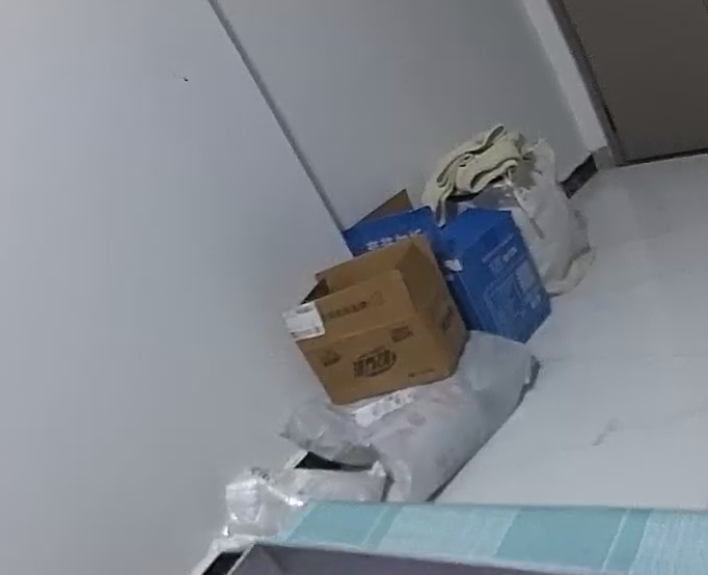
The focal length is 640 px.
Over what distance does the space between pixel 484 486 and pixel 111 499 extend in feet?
2.064

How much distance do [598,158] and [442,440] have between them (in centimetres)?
177.6

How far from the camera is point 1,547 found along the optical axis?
2.735 ft

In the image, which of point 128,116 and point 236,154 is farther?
point 236,154

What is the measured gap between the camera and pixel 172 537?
1.035 m

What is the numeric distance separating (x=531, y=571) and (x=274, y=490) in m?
0.934

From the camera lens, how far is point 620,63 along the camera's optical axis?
7.176ft

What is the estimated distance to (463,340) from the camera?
3.947ft

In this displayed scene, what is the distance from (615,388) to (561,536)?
0.885 meters

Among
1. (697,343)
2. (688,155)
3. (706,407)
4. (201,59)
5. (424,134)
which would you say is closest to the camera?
(706,407)

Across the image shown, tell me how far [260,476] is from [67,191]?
0.608m

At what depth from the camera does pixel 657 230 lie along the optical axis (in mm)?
1634

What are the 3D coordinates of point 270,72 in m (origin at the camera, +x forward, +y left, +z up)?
(1.364, 0.191, 0.487)

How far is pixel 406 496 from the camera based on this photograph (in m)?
1.005

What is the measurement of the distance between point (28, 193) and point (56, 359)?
0.926 ft

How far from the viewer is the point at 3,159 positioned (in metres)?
0.948

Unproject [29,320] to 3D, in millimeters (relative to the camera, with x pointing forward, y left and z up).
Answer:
(944, 521, -18)

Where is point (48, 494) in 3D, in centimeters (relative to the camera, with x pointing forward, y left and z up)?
(90.7, 50.0, -29.3)

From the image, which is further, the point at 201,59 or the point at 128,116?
the point at 201,59

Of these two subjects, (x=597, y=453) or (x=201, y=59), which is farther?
(x=201, y=59)

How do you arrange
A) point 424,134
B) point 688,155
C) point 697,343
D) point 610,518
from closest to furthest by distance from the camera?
point 610,518 < point 697,343 < point 424,134 < point 688,155

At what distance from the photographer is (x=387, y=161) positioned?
1576mm

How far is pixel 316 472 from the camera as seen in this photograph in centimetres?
110.4
